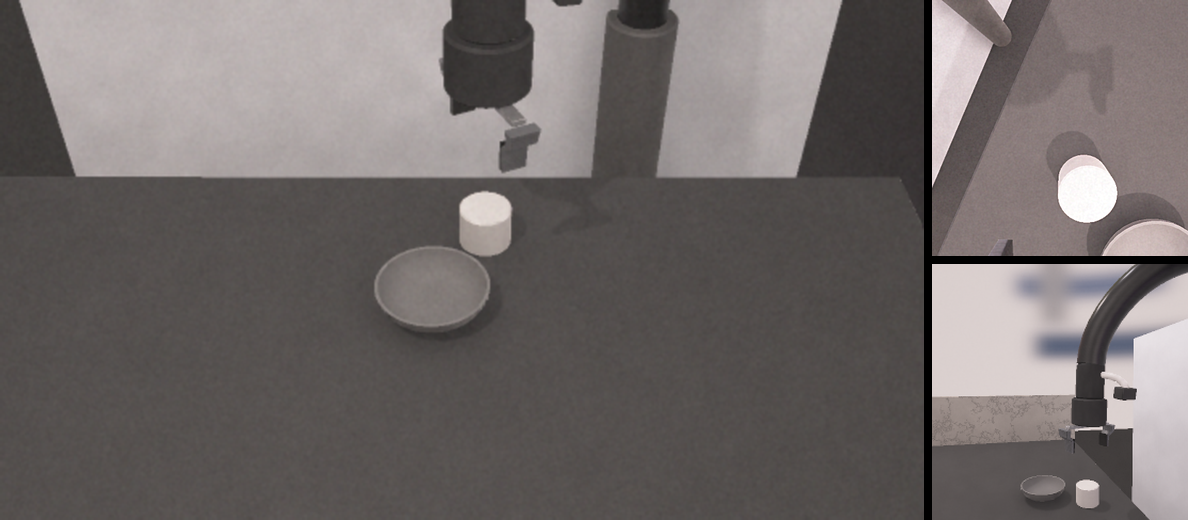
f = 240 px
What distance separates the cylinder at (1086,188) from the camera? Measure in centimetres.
19.8
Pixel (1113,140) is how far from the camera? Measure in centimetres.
23.5
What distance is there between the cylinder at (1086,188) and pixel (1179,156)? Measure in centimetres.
11.0
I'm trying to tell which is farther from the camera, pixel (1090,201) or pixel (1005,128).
pixel (1005,128)
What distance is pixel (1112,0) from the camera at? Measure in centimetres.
21.9
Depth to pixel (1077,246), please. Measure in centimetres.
24.9
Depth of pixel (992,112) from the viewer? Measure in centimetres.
106.8
